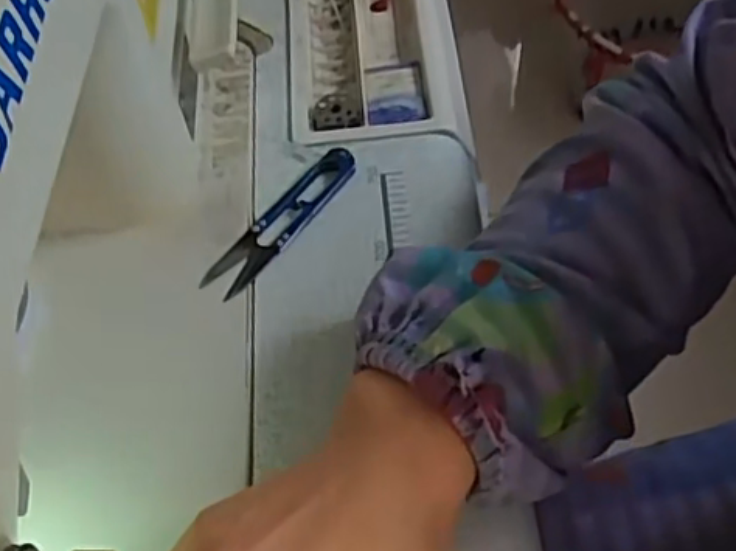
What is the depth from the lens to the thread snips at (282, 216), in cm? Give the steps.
Opposite edges: (338, 147), (202, 289)
Actual size across the view ≈ 10.0 cm
Size in pixels = √((338 - 202)² + (289 - 147)²) = 197 px
Focal length ≈ 870 px
Distance = focal length · actual size / size in pixels = 870 · 10.0 / 197 = 44.2 cm
